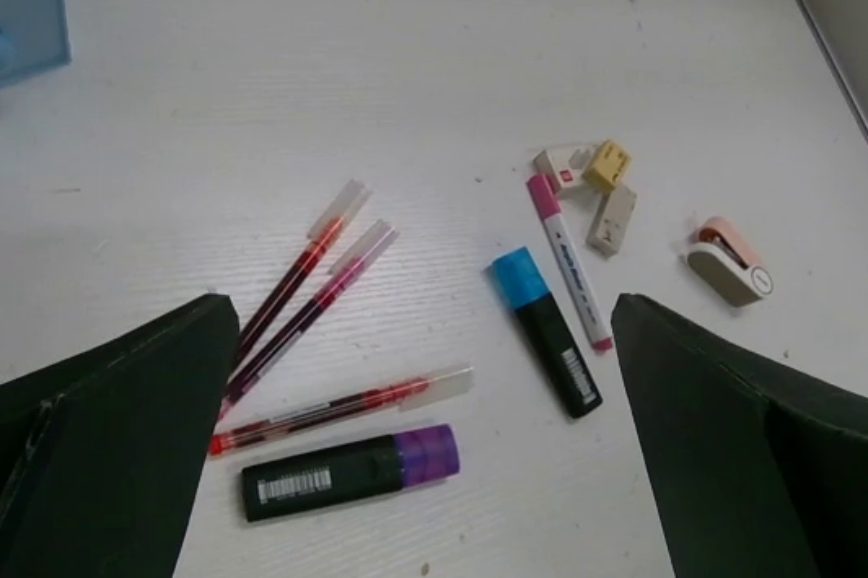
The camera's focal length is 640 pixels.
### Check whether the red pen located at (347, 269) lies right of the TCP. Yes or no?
no

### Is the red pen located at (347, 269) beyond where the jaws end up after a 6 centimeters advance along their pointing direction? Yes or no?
yes

